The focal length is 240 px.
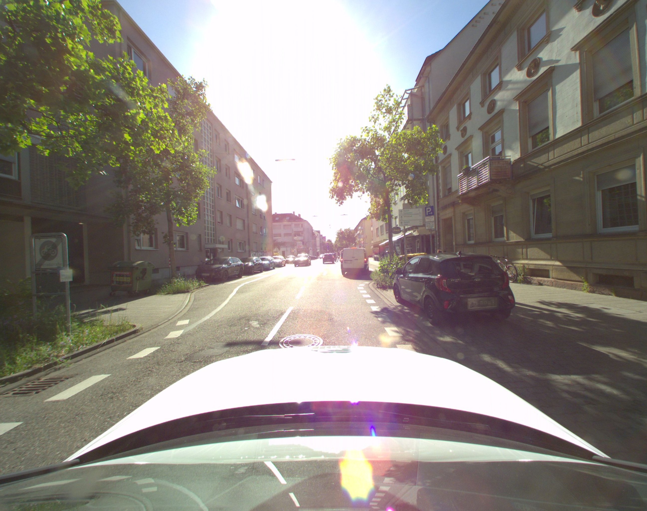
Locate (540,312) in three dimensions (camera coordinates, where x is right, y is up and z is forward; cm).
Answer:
(474, -128, 540)

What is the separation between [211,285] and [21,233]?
8151 millimetres

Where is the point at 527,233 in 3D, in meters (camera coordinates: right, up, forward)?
(7.75, 0.78, 9.38)

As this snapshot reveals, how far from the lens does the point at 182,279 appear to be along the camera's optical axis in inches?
475

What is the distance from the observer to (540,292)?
7.35m

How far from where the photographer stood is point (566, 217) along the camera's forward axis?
7754mm

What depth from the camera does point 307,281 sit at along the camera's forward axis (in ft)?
45.4

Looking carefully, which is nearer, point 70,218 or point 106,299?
point 106,299

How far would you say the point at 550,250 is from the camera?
836 cm

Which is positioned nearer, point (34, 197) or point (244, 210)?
point (34, 197)

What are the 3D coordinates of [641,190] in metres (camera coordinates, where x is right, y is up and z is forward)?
(7.58, 1.53, 5.86)

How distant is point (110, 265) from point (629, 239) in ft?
55.3

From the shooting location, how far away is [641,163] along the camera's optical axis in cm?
582

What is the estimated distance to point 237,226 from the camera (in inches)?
1187

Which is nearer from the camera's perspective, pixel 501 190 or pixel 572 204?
pixel 572 204

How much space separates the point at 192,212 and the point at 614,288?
48.7 ft

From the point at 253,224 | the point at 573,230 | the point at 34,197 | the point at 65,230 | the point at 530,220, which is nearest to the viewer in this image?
the point at 573,230

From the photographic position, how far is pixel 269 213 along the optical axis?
45.3m

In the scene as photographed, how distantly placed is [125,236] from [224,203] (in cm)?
1350

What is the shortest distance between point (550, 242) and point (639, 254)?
2.44 meters

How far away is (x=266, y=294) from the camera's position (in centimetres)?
974

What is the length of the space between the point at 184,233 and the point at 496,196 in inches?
818

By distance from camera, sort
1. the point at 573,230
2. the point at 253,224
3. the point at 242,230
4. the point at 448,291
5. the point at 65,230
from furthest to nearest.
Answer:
the point at 253,224
the point at 242,230
the point at 65,230
the point at 573,230
the point at 448,291
